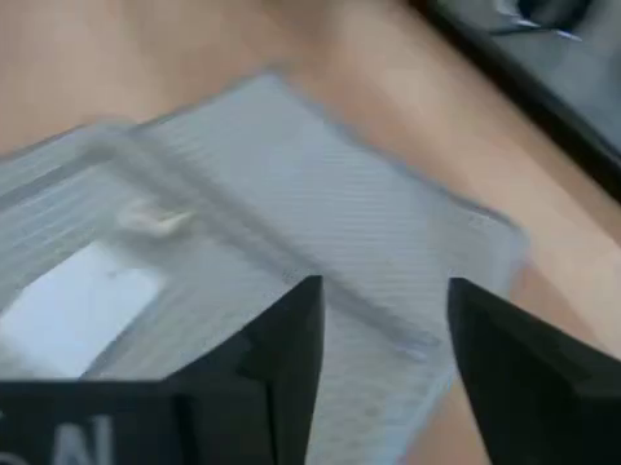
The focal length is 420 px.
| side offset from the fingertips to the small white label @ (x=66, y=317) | 12cm left |
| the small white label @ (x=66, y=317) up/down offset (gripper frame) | 3cm down |
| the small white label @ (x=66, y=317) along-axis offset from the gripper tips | 4cm |
